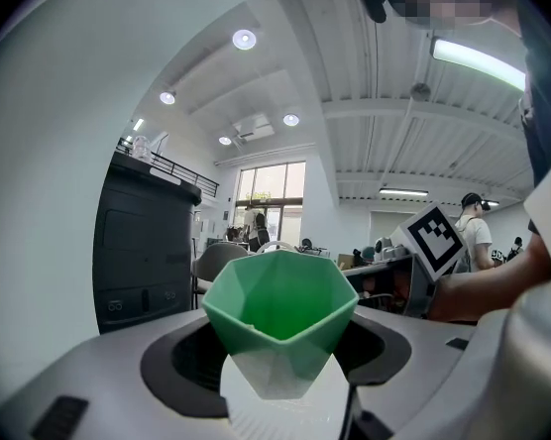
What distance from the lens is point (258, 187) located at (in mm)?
6096

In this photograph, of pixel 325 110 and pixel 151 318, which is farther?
pixel 325 110

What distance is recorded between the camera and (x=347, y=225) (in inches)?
175.62

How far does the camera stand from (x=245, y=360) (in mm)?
69

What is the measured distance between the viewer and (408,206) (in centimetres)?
380.7

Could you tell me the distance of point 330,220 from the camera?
15.301ft

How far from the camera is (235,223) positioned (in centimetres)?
617.4

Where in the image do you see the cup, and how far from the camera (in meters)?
[280,309], 0.109 meters

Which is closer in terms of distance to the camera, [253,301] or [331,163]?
[253,301]

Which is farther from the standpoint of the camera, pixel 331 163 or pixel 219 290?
pixel 331 163

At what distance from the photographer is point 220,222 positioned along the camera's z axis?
625.6 centimetres

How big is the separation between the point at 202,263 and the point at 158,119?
19.550 feet

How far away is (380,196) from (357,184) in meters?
1.226

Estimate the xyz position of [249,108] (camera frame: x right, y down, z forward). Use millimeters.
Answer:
(-854, -3652, 4284)

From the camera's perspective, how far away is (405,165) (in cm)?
228.0

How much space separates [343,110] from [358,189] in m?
2.848

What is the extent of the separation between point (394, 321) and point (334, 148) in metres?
2.874

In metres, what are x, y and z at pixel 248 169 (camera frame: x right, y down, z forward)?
(-1.190, -2.205, 6.390)
